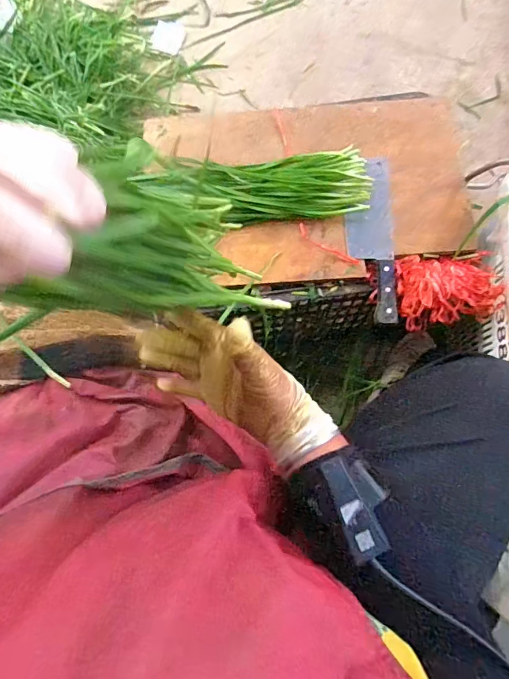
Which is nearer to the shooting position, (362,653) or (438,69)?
(362,653)

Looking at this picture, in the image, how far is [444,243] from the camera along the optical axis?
25.17 inches

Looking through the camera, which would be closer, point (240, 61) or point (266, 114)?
point (266, 114)

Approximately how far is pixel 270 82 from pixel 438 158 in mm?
575

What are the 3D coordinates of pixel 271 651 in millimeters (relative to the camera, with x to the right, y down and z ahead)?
(9, 159, 216)

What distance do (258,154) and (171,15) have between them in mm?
726

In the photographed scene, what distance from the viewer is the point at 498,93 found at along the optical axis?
3.438 ft

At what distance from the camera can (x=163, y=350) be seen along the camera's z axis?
408mm

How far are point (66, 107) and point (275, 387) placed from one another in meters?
0.87

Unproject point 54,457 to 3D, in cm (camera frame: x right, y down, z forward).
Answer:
(-17.5, 10.4, 37.1)

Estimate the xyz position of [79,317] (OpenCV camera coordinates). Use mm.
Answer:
(-183, -23, 444)

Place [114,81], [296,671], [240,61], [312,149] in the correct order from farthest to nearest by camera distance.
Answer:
[240,61] > [114,81] > [312,149] > [296,671]

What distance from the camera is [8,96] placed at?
2.972 ft

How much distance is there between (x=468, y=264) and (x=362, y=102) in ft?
1.09

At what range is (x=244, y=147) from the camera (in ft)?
2.28

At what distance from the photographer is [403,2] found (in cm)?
110.6

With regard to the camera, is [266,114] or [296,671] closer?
[296,671]

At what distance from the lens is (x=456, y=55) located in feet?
3.54

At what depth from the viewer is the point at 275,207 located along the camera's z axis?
2.100ft

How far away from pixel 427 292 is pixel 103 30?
3.475ft

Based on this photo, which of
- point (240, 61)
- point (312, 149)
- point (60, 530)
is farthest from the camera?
point (240, 61)

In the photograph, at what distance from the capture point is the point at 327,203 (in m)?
0.64

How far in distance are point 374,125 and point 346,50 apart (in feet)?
1.80
